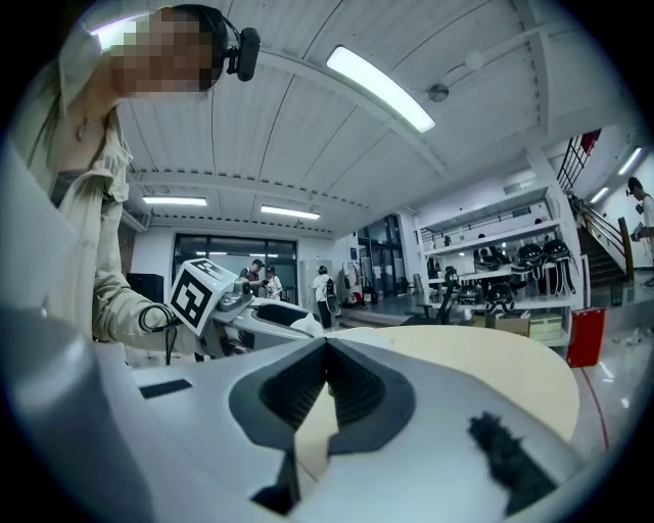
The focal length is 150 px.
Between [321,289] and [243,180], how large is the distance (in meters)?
2.770

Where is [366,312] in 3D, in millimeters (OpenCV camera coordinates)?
(986, 1325, 3827)

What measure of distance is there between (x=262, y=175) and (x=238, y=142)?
0.692 meters

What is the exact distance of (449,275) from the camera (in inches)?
60.20

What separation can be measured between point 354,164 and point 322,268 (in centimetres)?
243.5

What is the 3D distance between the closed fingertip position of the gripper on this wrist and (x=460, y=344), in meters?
0.828

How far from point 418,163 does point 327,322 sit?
3733mm

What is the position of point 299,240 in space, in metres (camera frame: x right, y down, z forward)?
(-0.853, -0.617, 4.574)

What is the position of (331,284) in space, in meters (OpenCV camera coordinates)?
(0.082, 0.576, 3.742)

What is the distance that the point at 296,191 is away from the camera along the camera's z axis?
8.739 feet

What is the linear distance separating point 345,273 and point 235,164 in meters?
4.031

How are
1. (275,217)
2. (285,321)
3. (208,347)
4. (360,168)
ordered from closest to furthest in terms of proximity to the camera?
(208,347)
(285,321)
(360,168)
(275,217)

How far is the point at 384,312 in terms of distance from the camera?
11.856 feet

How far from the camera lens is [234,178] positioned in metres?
2.141

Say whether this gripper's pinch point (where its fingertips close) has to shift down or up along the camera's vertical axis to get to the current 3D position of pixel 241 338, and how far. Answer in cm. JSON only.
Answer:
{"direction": "down", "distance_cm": 4.7}

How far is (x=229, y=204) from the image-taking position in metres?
2.899

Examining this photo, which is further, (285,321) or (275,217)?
(275,217)

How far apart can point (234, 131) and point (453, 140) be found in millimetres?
2940

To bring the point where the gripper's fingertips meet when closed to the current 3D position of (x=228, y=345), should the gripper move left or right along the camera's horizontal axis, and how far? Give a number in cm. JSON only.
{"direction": "left", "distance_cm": 12.9}

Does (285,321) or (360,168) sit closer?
(285,321)

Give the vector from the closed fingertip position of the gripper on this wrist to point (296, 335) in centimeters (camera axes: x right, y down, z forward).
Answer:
(-3.0, 3.5, 6.3)

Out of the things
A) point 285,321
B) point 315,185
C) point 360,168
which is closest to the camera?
point 285,321

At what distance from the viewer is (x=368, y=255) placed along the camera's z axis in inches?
195.49

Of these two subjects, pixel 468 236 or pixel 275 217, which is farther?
pixel 468 236

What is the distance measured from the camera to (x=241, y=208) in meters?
3.138

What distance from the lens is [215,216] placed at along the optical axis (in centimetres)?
324.3

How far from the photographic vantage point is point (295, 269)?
14.929 ft
